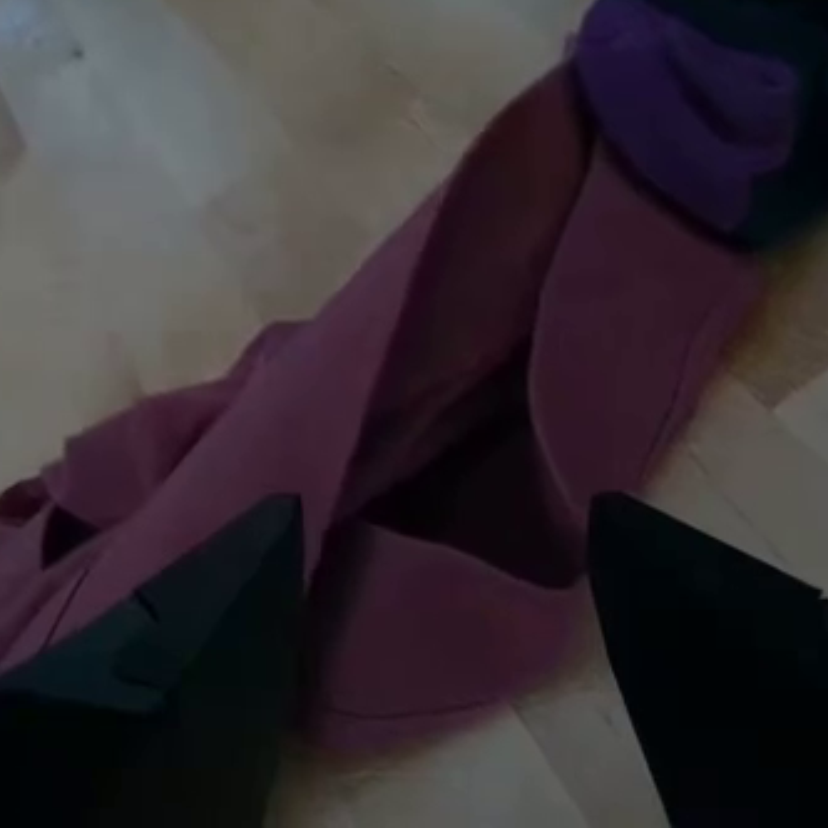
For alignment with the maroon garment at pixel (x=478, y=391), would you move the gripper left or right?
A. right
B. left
A
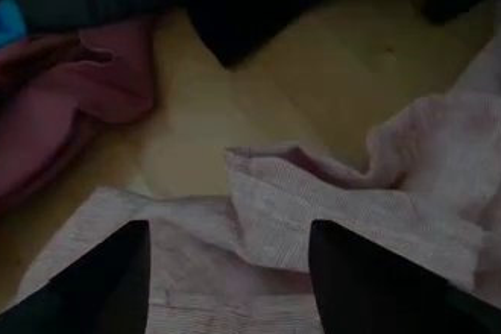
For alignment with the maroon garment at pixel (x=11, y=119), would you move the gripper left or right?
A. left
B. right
A
